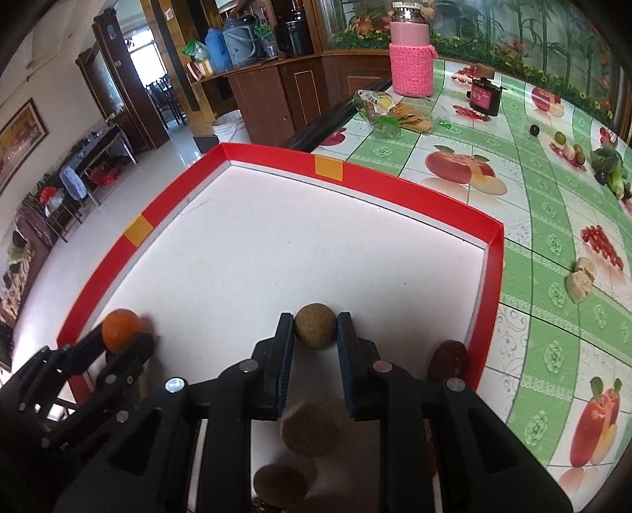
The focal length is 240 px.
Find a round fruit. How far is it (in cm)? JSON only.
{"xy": [315, 321], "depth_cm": 10.9}
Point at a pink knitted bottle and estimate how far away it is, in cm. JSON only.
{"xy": [407, 70], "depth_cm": 29.0}
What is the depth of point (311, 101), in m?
1.21
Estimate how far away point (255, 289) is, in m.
0.15
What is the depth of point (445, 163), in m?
0.21
